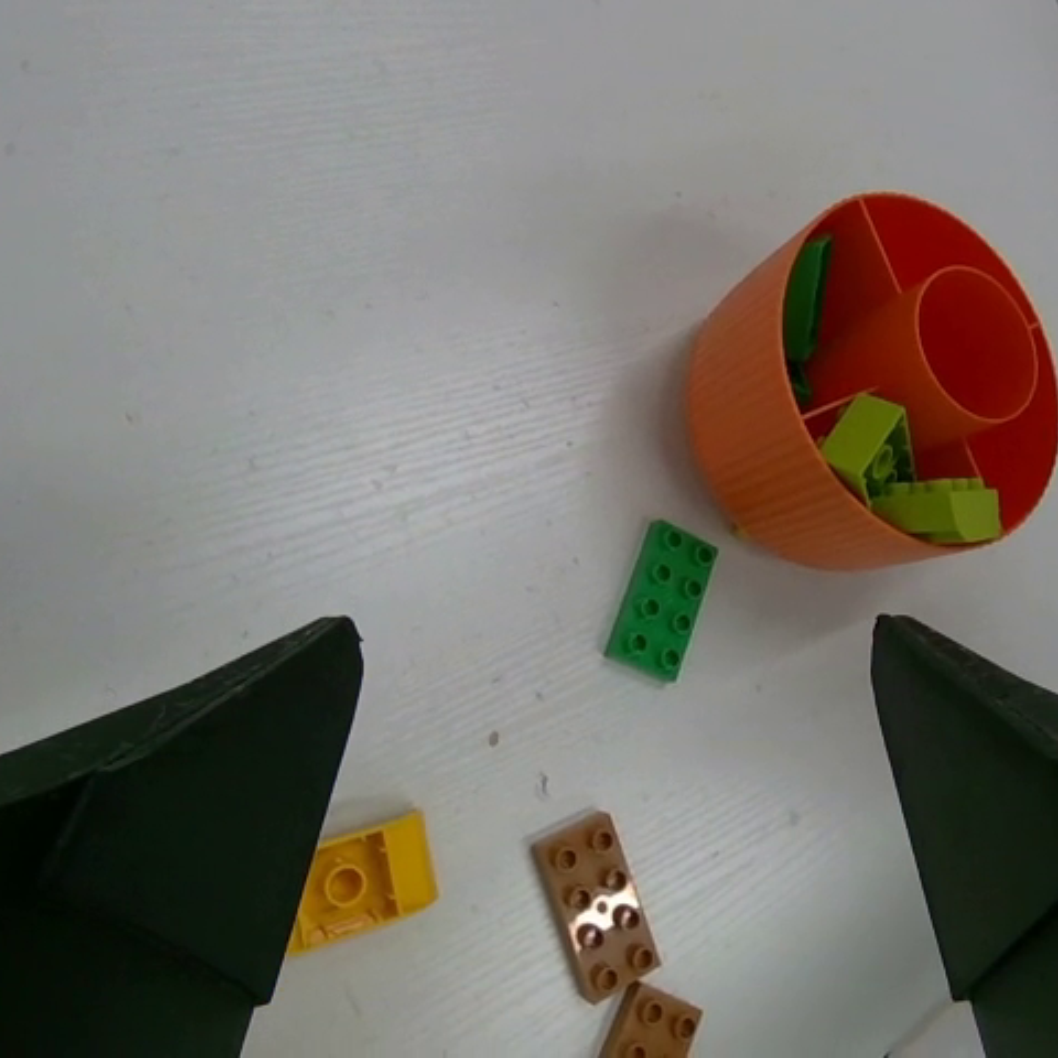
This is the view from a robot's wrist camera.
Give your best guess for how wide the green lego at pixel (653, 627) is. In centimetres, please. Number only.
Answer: 3.3
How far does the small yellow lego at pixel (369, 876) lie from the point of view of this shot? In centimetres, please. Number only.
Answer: 28.9
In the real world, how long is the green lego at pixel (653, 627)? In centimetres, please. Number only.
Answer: 6.1
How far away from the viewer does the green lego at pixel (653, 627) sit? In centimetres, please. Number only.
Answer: 36.3
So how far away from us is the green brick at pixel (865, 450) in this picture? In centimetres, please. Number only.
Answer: 30.6
